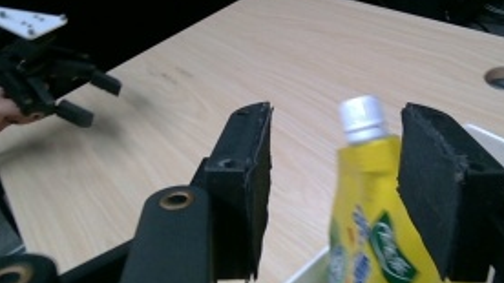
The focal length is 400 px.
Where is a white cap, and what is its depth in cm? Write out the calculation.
Position in the image: (364, 121)
Endpoints: (344, 123), (383, 114)
Span in the image = sqrt((383 - 344)^2 + (123 - 114)^2) = 40 px
Physical span ≈ 1.9 cm
Depth = focal length * physical span / span in the image = 400 * 1.9 / 40 = 19.0 cm
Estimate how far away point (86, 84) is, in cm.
68.9
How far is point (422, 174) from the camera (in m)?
0.090
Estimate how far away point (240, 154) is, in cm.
7.6
